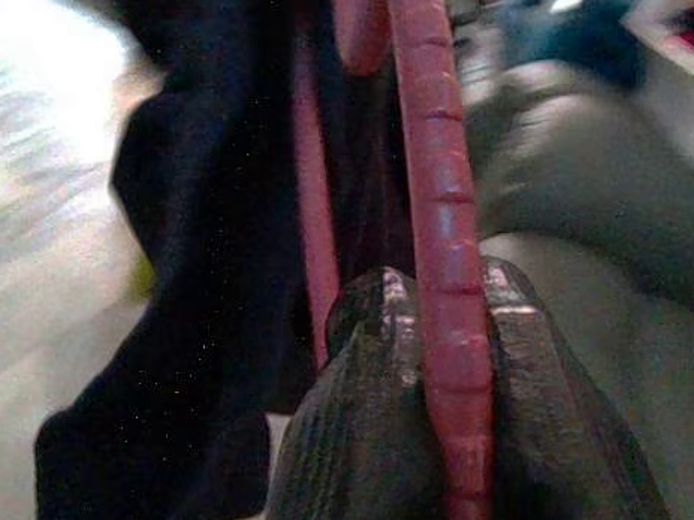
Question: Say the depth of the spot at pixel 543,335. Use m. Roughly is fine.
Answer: 0.07m or so.

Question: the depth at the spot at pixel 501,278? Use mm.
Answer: Looks like 74mm.

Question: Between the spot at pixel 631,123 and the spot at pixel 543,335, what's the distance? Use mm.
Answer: It comes to 857mm.

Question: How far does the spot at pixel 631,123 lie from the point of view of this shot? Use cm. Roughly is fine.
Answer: Maybe 81cm.

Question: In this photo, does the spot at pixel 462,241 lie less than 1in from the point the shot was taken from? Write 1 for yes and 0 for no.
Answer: 0

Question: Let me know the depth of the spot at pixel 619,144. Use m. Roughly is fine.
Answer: It's about 0.78m away.

